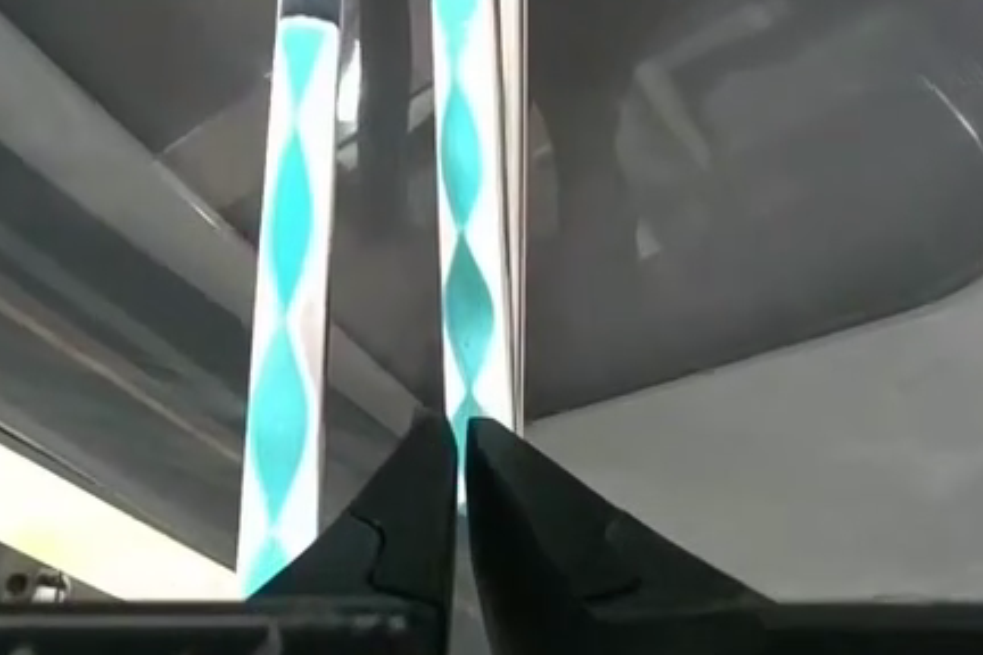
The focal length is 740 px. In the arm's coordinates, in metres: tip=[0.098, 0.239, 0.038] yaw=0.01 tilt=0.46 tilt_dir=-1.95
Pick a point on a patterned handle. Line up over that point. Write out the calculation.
Patterned handle: pixel (287, 344)
Spot straight below the gripper: (489, 260)
Error right in the picture ≈ -0.022 m
Error up in the picture ≈ 0.026 m, after correcting for the viewing angle (in raw pixels, the point is below the landing spot)
Picture right, in the arm's axes = (cos(yaw), sin(yaw)) = (cos(0.01), sin(0.01)) = (1.000, 0.010)
Picture up, in the arm's axes = (-sin(yaw), cos(yaw)) = (-0.010, 1.000)
Move = error right · picture right + error up · picture up = -0.022 · (1.000, 0.010) + 0.026 · (-0.010, 1.000) = (-0.022, 0.026) m
Target = tip + move = (0.098, 0.239) + (-0.022, 0.026) = (0.076, 0.265) m
Length of the move = √((-0.022)² + 0.026²) = 0.034 m
Lined up before moving (within 0.02 m)? 0.034 ≥ 0.02, so no
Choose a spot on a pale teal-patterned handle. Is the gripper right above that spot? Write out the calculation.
Pale teal-patterned handle: pixel (456, 3)
Spot straight below the gripper: (489, 260)
Error right in the picture ≈ -0.007 m
Error up in the picture ≈ 0.054 m
Picture right, in the arm's axes = (cos(yaw), sin(yaw)) = (cos(0.01), sin(0.01)) = (1.000, 0.010)
Picture up, in the arm's axes = (-sin(yaw), cos(yaw)) = (-0.010, 1.000)
Move = error right · picture right + error up · picture up = -0.007 · (1.000, 0.010) + 0.054 · (-0.010, 1.000) = (-0.008, 0.054) m
Target = tip + move = (0.098, 0.239) + (-0.008, 0.054) = (0.090, 0.293) m
Length of the move = √((-0.008)² + 0.054²) = 0.055 m
Lined up (within 0.02 m)? 0.055 ≥ 0.02, so no
